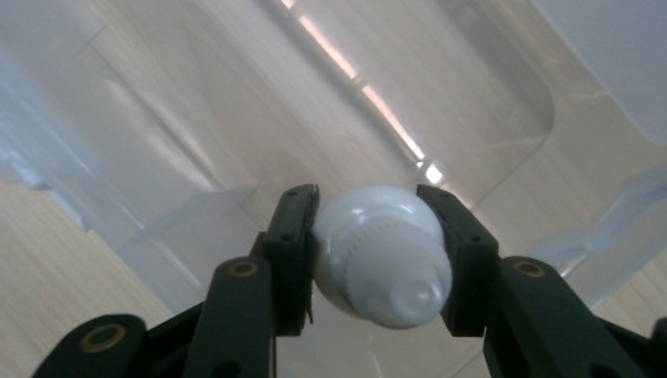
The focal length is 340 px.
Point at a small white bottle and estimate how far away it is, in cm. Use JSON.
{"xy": [383, 271], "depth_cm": 6.8}
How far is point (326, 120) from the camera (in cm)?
19.3
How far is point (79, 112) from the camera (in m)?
0.19
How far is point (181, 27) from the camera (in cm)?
18.8
